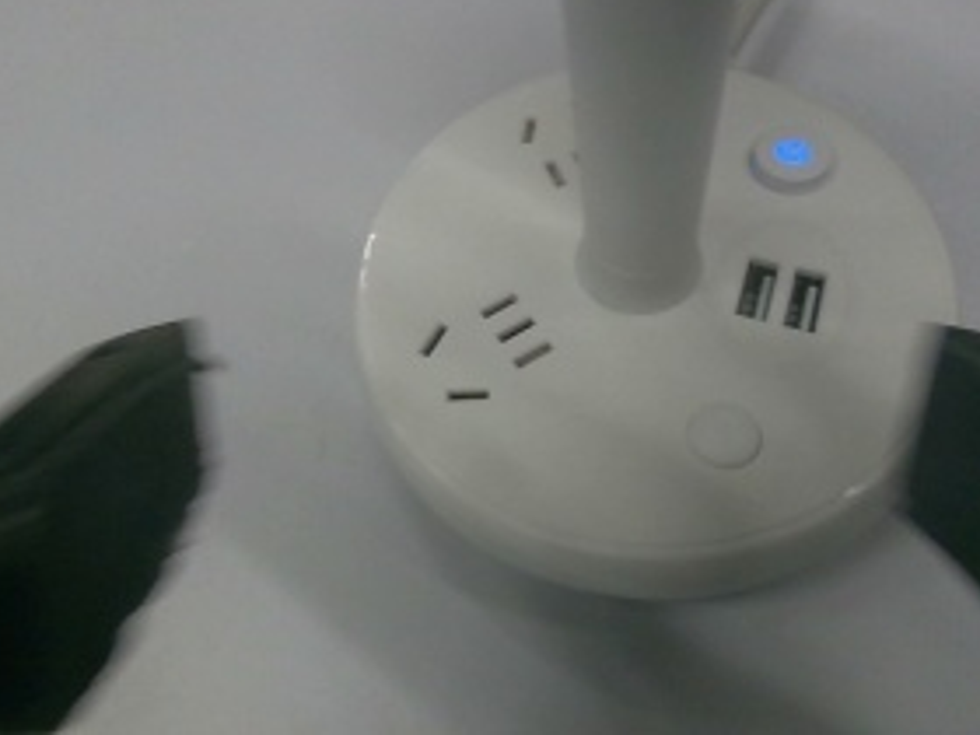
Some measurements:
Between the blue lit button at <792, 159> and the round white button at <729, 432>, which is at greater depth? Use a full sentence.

Comparing how far the blue lit button at <792, 159> and the round white button at <729, 432> are from the camera, the farther is the blue lit button.

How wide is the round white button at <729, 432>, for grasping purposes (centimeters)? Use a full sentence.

To fit around the round white button at <729, 432>, the fingers should spread 1.2 cm.

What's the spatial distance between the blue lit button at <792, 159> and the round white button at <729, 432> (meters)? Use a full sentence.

The direct distance between the blue lit button at <792, 159> and the round white button at <729, 432> works out to 0.062 m.

